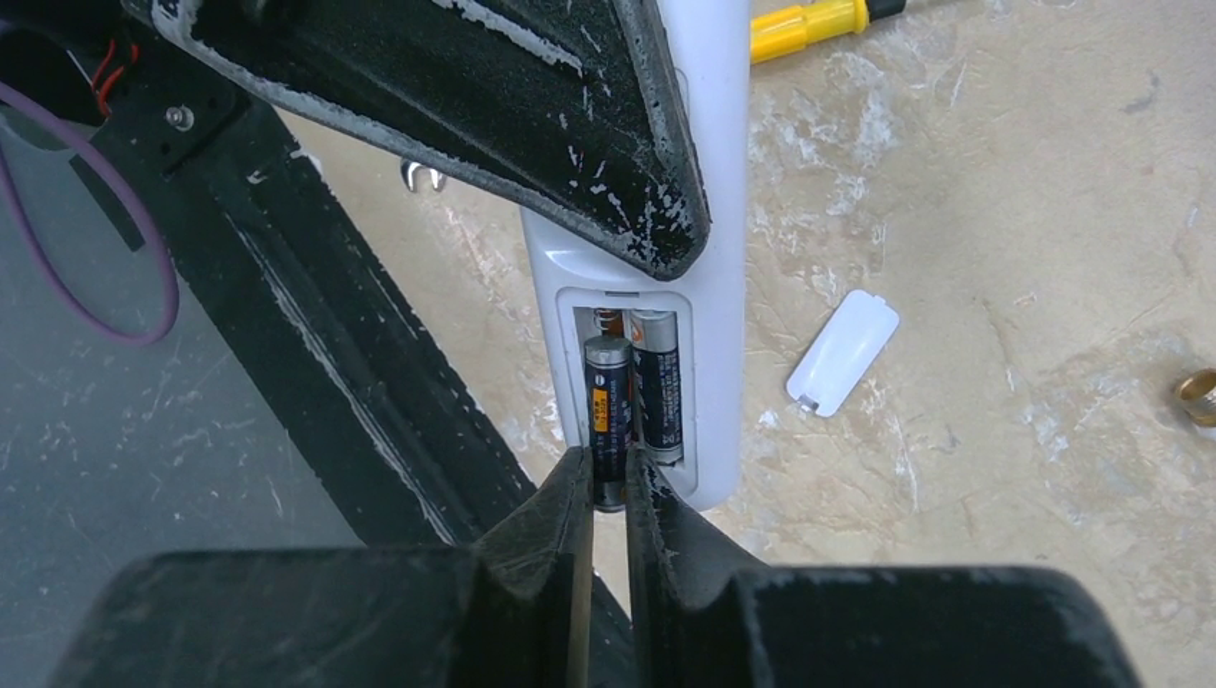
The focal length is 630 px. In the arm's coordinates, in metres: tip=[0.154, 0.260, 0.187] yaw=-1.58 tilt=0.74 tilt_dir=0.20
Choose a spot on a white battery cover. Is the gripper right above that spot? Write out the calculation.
White battery cover: pixel (845, 351)
Where the gripper would land: (677, 374)
Gap right in the picture ~ 0.080 m
Gap up in the picture ~ 0.014 m
Picture right, in the arm's axes = (cos(yaw), sin(yaw)) = (cos(-1.58), sin(-1.58)) = (-0.009, -1.000)
Picture up, in the arm's axes = (-sin(yaw), cos(yaw)) = (1.000, -0.009)
Move = gap right * picture right + gap up * picture up = 0.080 * (-0.009, -1.000) + 0.014 * (1.000, -0.009) = (0.013, -0.080) m
Goal = tip + move = (0.154, 0.260) + (0.013, -0.080) = (0.167, 0.180) m
Length of the move = sqrt(0.013**2 + (-0.080)**2) = 0.081 m
Lined up (within 0.02 m)? 0.081 >= 0.02, so no
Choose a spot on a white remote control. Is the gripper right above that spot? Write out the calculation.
White remote control: pixel (719, 287)
Where the gripper would land: (677, 374)
Gap right in the picture ~ 0.025 m
Gap up in the picture ~ 0.041 m
Picture right, in the arm's axes = (cos(yaw), sin(yaw)) = (cos(-1.58), sin(-1.58)) = (-0.009, -1.000)
Picture up, in the arm's axes = (-sin(yaw), cos(yaw)) = (1.000, -0.009)
Move = gap right * picture right + gap up * picture up = 0.025 * (-0.009, -1.000) + 0.041 * (1.000, -0.009) = (0.041, -0.025) m
Goal = tip + move = (0.154, 0.260) + (0.041, -0.025) = (0.195, 0.235) m
Length of the move = sqrt(0.041**2 + (-0.025)**2) = 0.048 m
Lined up (within 0.02 m)? 0.048 >= 0.02, so no
